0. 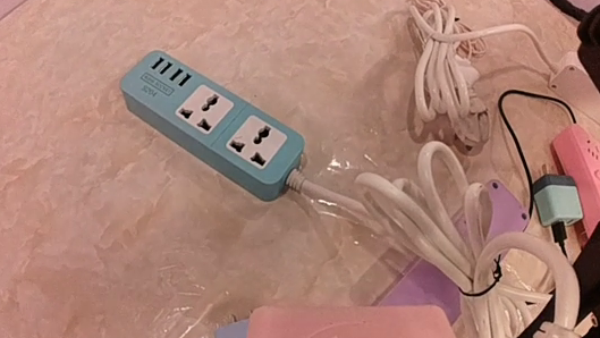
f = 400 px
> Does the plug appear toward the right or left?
right
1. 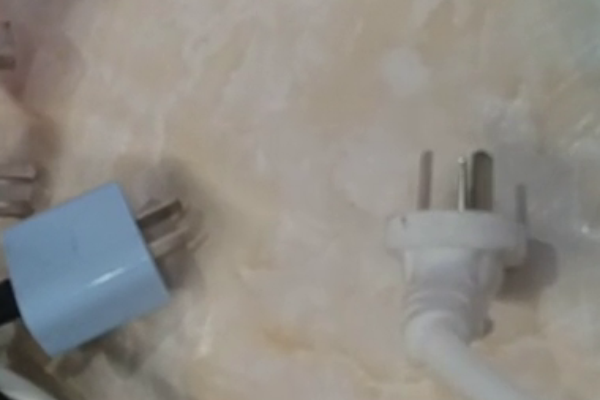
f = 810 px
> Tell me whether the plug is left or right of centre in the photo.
left
